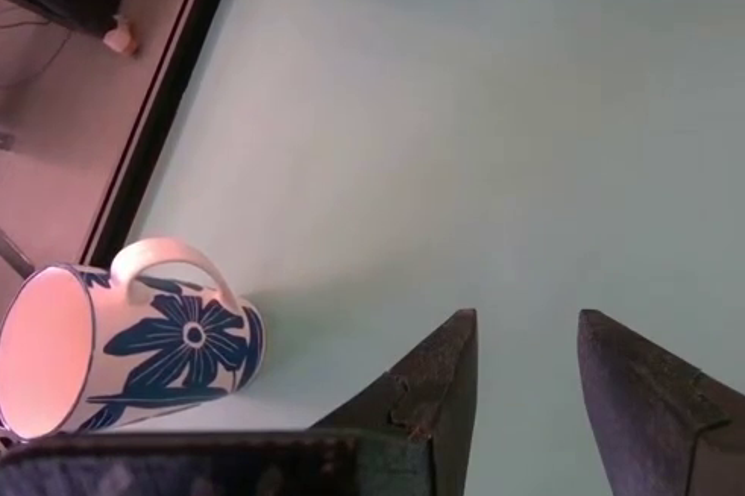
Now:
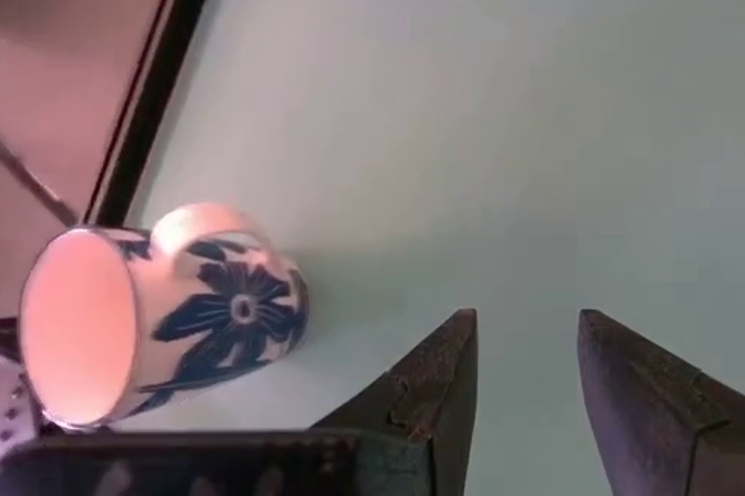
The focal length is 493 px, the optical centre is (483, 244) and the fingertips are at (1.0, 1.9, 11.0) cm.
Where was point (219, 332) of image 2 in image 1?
[169, 353]
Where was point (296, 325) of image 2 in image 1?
[249, 356]
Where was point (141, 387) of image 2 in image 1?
[91, 398]
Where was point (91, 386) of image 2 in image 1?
[48, 400]
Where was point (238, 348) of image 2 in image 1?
[189, 370]
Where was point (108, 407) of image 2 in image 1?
[60, 417]
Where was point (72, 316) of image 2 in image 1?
[38, 340]
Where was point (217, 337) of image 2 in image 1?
[167, 358]
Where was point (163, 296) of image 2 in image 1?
[116, 317]
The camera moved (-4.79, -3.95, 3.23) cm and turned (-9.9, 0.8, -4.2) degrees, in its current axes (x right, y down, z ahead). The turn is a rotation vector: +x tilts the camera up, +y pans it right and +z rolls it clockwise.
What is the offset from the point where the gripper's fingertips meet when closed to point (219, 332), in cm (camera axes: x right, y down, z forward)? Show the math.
Same point in image 1: (169, 353)
Lens distortion: small
Corrected for the turn = (169, 353) rotated by (9.9, -0.8, 4.2) degrees = (161, 244)
Shift in y = 244 − 332 = -88 px
Pixels from centre = 244 − 244 = 0 px
Depth = (focal length × move down − pixels from centre × move ahead) / shift = (493 × (-3.95) − 0 × 3.23) / (-88) = (-1947.35 − 0) / (-88) = -1947.35 / (-88) = 22.1 cm
Right of the camera = (x − centre x) × depth / focal length = (219 − 483) × 22.1 / 493 = -11.8 cm
Down from the camera = (y − centre y) × depth / focal length = (332 − 244) × 22.1 / 493 = 3.9 cm
From the fingertips = (right, down, depth) − fingertips = (-11.8, 3.9, 22.1) − (1.0, 1.9, 11.0) = (-12.8, 2.0, 11.1) cm
Would the fingertips close on that exact spot? no
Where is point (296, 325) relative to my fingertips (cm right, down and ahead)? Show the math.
Same point in image 1: (249, 356)
Lens distortion: small
Corrected for the turn = (249, 356) rotated by (9.9, -0.8, 4.2) degrees = (241, 252)
Shift in y = 252 − 325 = -73 px
Pixels from centre = 252 − 244 = 8 px
Depth = (focal length × move down − pixels from centre × move ahead) / shift = (493 × (-3.95) − 8 × 3.23) / (-73) = (-1947.35 − 25.84) / (-73) = -1973.19 / (-73) = 27.0 cm
Right of the camera = (x − centre x) × depth / focal length = (296 − 483) × 27.0 / 493 = -10.2 cm
Down from the camera = (y − centre y) × depth / focal length = (325 − 244) × 27.0 / 493 = 4.4 cm
From the fingertips = (right, down, depth) − fingertips = (-10.2, 4.4, 27.0) − (1.0, 1.9, 11.0) = (-11.2, 2.5, 16.0) cm
Would the fingertips close on that exact spot? no
